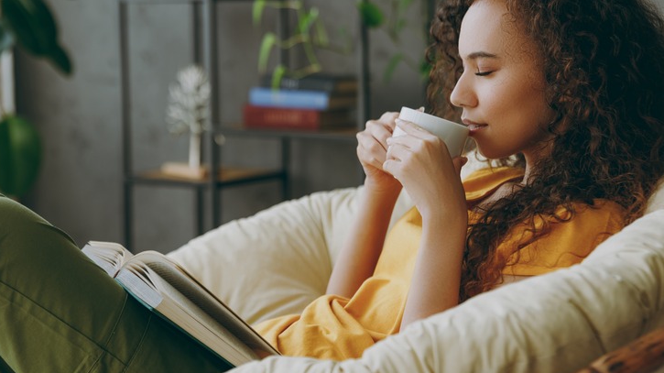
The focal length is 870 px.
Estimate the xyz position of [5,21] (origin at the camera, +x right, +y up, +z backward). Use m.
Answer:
(-0.96, 0.48, -2.55)

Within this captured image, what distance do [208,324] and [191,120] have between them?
1858 millimetres

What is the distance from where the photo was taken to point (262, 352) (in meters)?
1.10

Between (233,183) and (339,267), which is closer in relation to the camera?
(339,267)

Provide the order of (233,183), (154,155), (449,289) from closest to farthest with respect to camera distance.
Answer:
(449,289)
(233,183)
(154,155)

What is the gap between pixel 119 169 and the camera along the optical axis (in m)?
3.21

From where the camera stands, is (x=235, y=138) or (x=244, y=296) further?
(x=235, y=138)

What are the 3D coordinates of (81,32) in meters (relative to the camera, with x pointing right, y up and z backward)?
(-0.91, 0.56, -3.16)

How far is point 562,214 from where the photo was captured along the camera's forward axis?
3.66 feet

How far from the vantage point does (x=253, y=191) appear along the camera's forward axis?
299cm

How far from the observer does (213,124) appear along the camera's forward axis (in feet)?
8.54

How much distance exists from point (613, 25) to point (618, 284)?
17.4 inches

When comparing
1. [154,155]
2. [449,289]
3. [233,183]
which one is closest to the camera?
[449,289]

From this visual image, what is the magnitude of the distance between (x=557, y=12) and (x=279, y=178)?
1.82 m

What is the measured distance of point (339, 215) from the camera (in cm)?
169

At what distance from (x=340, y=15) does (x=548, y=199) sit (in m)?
1.72

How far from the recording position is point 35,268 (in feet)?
3.51

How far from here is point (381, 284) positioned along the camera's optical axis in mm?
1267

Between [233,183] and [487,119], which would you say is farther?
[233,183]

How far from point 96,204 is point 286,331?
2.23 meters

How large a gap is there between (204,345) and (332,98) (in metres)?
1.56

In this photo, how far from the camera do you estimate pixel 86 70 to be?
3.18 meters

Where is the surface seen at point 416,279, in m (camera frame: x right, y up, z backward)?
(0.11, -0.12, -1.09)
